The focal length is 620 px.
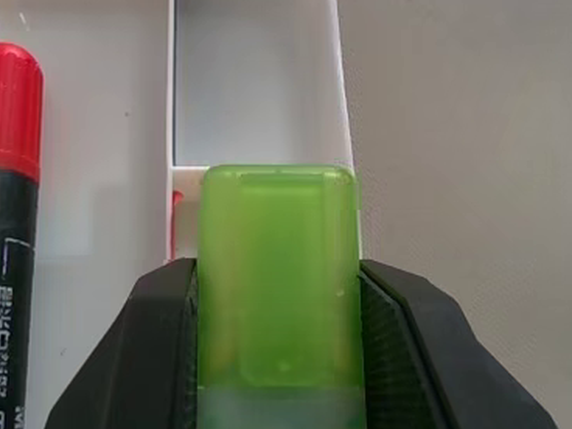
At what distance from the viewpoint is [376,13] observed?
159 millimetres

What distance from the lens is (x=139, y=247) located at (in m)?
0.128

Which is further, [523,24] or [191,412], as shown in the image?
[523,24]

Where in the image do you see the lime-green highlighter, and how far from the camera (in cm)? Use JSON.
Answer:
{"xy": [277, 313], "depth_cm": 8.7}

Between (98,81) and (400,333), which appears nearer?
(400,333)

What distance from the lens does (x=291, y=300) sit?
8.8cm

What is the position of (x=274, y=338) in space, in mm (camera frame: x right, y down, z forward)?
(-2, 17, 86)

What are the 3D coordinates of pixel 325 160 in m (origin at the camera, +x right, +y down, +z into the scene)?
(0.009, -0.012, 0.140)

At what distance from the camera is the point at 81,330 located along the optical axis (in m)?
0.121

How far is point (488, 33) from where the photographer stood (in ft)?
0.527

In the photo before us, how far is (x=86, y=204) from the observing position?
0.131m

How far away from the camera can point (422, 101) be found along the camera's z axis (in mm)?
150

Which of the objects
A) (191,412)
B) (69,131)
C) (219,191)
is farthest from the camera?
(69,131)

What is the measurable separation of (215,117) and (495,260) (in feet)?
0.230

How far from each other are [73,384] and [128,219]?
69 mm

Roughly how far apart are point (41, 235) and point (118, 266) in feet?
0.060

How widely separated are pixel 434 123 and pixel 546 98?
0.098ft

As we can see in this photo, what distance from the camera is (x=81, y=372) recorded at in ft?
0.216
